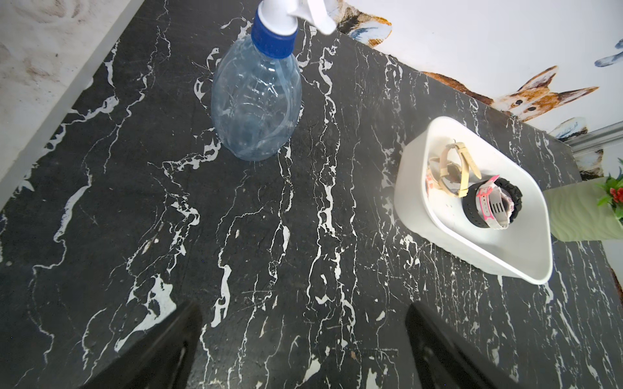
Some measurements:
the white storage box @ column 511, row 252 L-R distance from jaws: right: 13.0 in
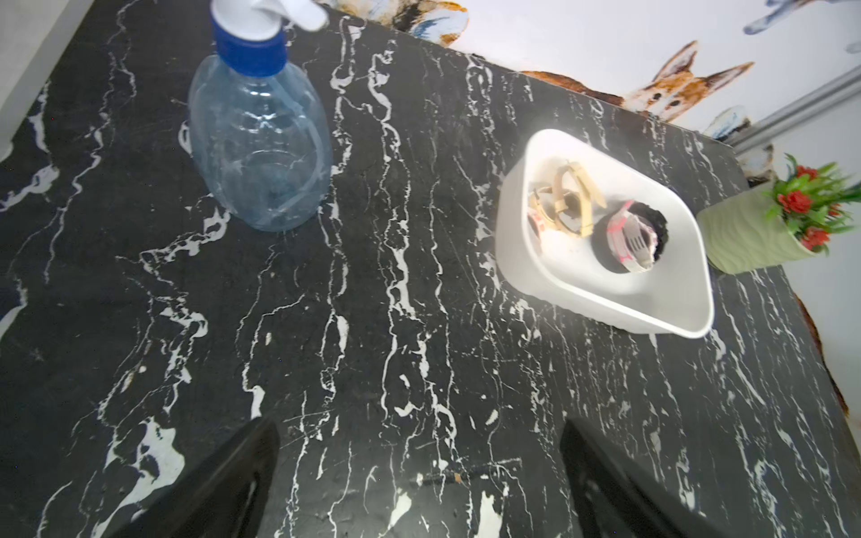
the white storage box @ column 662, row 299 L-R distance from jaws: right: 11.3 in
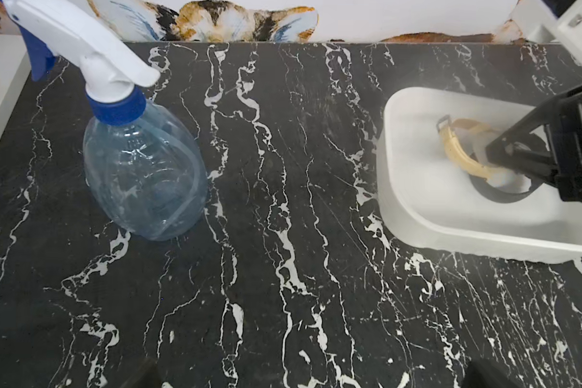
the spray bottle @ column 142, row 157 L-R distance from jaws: left: 4.6 in
